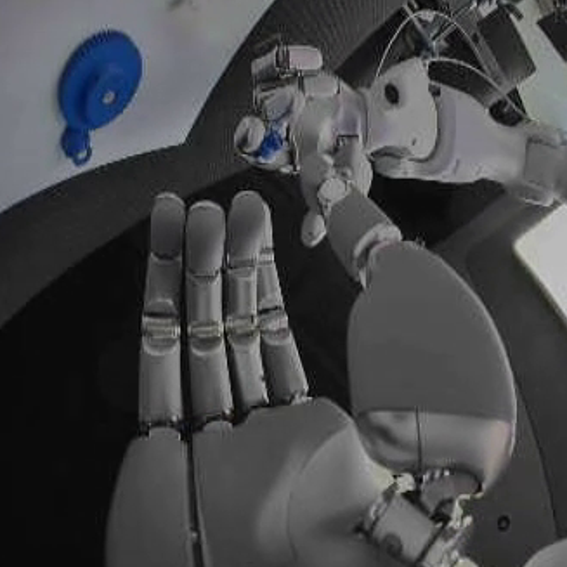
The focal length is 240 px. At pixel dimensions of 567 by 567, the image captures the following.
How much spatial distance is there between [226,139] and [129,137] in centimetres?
23.2

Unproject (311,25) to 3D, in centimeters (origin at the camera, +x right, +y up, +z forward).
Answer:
(3.2, 30.0, 25.8)

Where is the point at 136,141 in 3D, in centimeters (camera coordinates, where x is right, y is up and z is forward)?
(-15.3, 11.2, 19.8)

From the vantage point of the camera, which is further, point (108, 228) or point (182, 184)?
point (182, 184)

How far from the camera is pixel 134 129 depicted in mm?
183

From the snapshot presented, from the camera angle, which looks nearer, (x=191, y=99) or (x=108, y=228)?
(x=191, y=99)

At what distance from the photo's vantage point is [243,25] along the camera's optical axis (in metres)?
0.177

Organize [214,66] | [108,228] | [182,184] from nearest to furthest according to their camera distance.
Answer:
[214,66] → [108,228] → [182,184]

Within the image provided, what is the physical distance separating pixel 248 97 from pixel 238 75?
0.248 feet

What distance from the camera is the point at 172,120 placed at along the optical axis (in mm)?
223

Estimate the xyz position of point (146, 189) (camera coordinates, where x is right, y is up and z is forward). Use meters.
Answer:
(-0.196, 0.102, 0.293)

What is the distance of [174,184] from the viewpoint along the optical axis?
0.360 meters

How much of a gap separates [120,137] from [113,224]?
14.0 centimetres

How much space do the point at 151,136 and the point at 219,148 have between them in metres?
0.202

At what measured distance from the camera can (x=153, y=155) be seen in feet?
0.808

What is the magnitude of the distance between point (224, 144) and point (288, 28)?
0.214 meters

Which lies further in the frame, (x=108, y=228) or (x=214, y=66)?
(x=108, y=228)

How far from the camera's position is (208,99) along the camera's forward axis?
24.9 centimetres

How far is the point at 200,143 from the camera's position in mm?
323

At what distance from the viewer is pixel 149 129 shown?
0.203 meters

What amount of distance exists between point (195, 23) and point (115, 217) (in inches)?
8.86

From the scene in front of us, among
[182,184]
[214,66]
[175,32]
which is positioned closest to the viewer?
[175,32]

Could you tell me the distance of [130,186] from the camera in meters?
0.253
